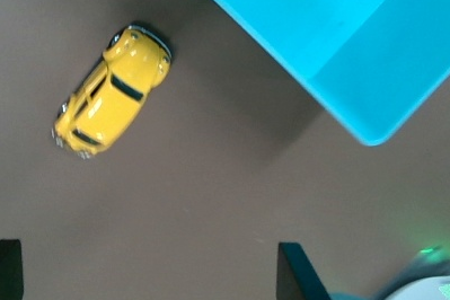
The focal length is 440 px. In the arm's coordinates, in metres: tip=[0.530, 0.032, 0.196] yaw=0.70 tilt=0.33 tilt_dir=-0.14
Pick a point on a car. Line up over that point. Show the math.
Car: pixel (114, 89)
Going straight down, the gripper lands at: (112, 94)
Offset right in the image ~ 0.002 m
Offset up in the image ~ 0.004 m
Image right, in the arm's axes = (cos(yaw), sin(yaw)) = (cos(0.70), sin(0.70)) = (0.765, 0.644)
Image up, in the arm's axes = (-sin(yaw), cos(yaw)) = (-0.644, 0.765)
Move = offset right * image right + offset up * image up = 0.002 * (0.765, 0.644) + 0.004 * (-0.644, 0.765) = (-0.001, 0.004) m
New position = tip + move = (0.530, 0.032) + (-0.001, 0.004) = (0.529, 0.036) m
Distance to move = sqrt((-0.001)**2 + 0.004**2) = 0.004 m
Lined up before the move (within 0.02 m)? 0.004 < 0.02, so yes
